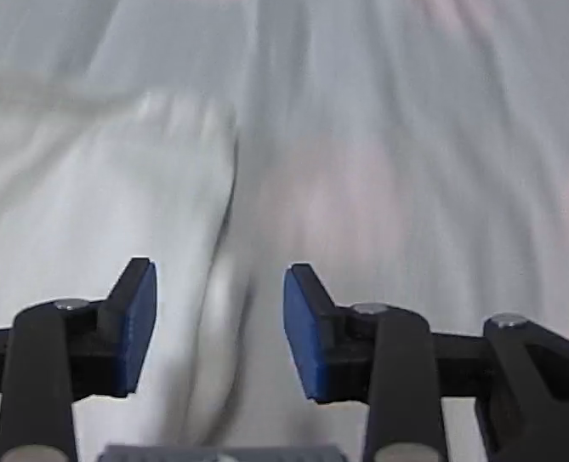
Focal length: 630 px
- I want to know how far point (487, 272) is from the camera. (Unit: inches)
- Roughly 9.9in.
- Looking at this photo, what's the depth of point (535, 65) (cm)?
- It's roughly 33.1cm from the lens.
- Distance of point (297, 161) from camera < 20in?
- yep
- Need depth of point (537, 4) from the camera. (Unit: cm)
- It's roughly 36.7cm from the lens.
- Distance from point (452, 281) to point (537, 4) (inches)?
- Best guess: 8.7in.
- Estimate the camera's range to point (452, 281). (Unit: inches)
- 9.8in from the camera.
